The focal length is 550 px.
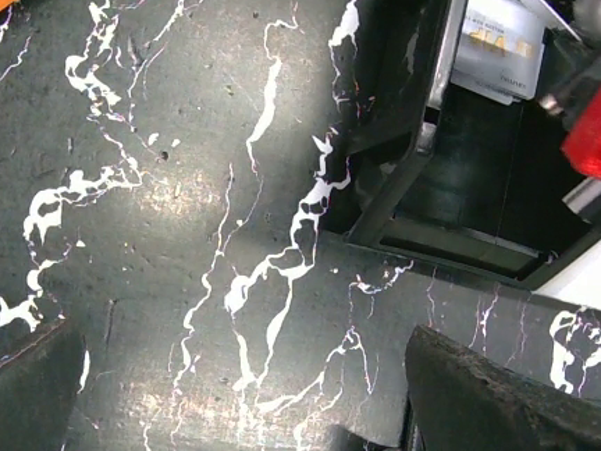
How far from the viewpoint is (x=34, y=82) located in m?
0.261

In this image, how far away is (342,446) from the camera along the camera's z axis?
0.308 m

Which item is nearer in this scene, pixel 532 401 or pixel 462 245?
pixel 532 401

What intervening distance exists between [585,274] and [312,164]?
161 millimetres

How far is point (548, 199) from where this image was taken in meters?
0.321

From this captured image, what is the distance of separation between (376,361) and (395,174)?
12.0cm

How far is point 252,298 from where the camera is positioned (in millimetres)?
294

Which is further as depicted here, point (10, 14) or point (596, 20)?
point (10, 14)

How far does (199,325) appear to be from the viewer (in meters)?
0.283

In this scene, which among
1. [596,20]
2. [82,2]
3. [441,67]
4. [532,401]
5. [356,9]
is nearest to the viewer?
[532,401]

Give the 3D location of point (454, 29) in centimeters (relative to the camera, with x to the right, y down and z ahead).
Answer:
(6.6, -8.4, 25.0)

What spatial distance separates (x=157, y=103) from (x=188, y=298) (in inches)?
4.03

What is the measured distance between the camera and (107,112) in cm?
27.3

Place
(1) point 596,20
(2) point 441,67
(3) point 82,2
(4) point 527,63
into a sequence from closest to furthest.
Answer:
(1) point 596,20 < (2) point 441,67 < (3) point 82,2 < (4) point 527,63

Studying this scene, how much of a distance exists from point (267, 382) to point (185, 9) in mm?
203

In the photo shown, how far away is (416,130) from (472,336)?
0.506 feet

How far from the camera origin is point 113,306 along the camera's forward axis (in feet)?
0.882

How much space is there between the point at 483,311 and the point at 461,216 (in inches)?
2.37

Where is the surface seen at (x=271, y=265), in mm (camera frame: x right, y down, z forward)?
(-16, 22, 298)

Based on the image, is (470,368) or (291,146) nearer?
(470,368)

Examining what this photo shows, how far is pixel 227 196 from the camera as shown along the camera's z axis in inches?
11.49

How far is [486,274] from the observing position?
311mm

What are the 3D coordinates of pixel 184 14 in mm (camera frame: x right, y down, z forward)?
(-61, -110, 288)
